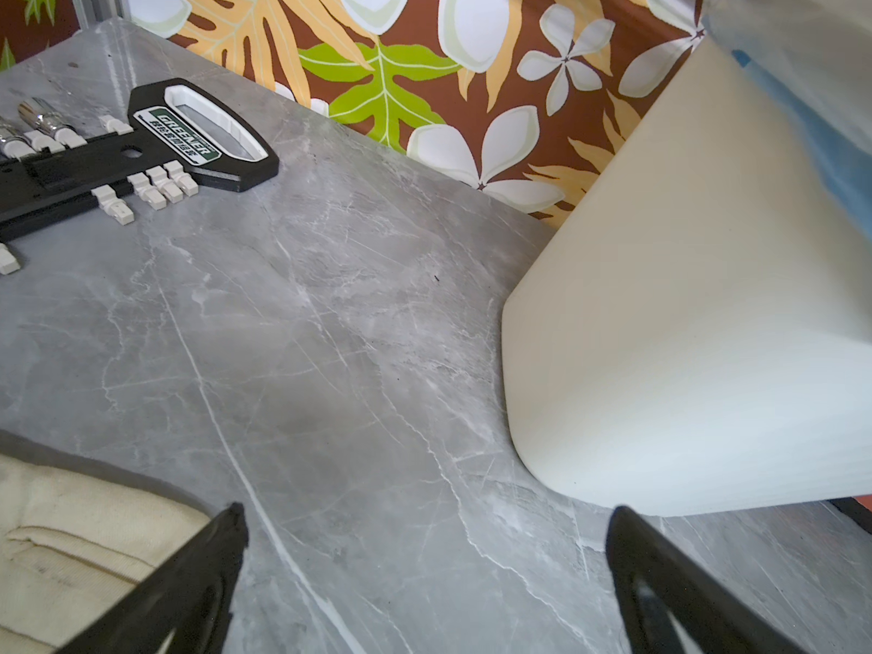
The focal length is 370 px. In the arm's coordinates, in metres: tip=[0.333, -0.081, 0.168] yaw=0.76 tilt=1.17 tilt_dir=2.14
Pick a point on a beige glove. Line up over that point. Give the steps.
Beige glove: pixel (31, 543)
Where the gripper would land: (315, 582)
Error right in the image ≈ -0.130 m
Error up in the image ≈ 0.009 m
Image right, in the arm's axes = (cos(yaw), sin(yaw)) = (cos(0.76), sin(0.76)) = (0.725, 0.689)
Image up, in the arm's axes = (-sin(yaw), cos(yaw)) = (-0.689, 0.725)
Move = error right · image right + error up · image up = -0.130 · (0.725, 0.689) + 0.009 · (-0.689, 0.725) = (-0.100, -0.083) m
Goal = tip + move = (0.333, -0.081) + (-0.100, -0.083) = (0.233, -0.164) m
Distance to move = √((-0.100)² + (-0.083)²) = 0.130 m
Lined up before the move (within 0.02 m)? 0.130 ≥ 0.02, so no
